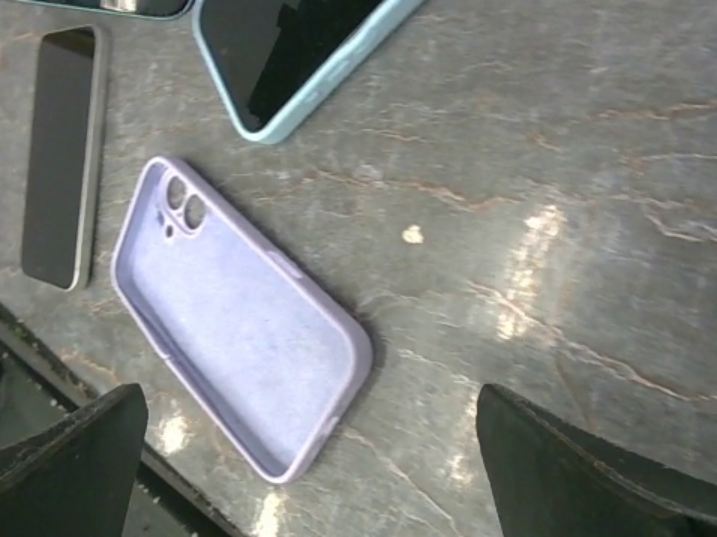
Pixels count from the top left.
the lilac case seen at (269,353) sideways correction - 18mm to the left
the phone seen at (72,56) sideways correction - 134mm to the left
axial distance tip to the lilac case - 66mm
